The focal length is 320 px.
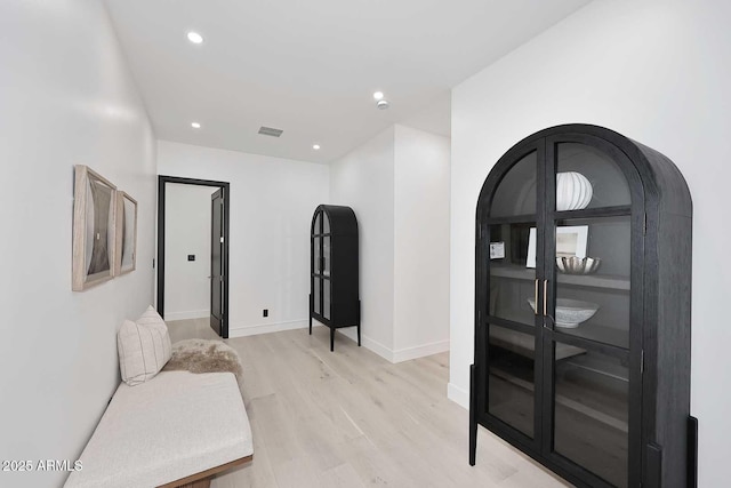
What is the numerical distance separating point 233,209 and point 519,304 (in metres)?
3.88

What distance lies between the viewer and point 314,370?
128 inches

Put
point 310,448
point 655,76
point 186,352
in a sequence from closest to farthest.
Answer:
point 655,76, point 310,448, point 186,352

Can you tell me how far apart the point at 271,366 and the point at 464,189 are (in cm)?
261

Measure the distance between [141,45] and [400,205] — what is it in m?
2.48

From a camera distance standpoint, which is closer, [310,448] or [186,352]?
[310,448]

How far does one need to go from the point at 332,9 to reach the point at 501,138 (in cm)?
134

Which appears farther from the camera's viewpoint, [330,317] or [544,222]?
[330,317]

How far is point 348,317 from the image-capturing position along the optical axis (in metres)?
3.96

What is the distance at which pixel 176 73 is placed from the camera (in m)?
2.43

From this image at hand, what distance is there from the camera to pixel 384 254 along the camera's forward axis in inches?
143

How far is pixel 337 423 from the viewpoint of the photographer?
231 centimetres

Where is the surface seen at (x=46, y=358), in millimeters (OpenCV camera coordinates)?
(-1074, 384, 1079)

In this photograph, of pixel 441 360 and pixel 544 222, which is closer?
pixel 544 222

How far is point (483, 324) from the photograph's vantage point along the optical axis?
180cm

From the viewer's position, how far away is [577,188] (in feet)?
4.69

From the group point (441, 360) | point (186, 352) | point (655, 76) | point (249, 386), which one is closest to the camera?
point (655, 76)

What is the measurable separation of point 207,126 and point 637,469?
415 centimetres

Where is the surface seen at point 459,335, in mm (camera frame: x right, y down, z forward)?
(746, 724, 2541)

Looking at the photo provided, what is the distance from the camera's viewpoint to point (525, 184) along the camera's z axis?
5.33 feet

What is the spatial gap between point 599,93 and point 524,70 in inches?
21.2

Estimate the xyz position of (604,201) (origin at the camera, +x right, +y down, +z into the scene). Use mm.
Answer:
(995, -176, 1334)

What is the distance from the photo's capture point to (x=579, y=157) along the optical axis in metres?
1.42
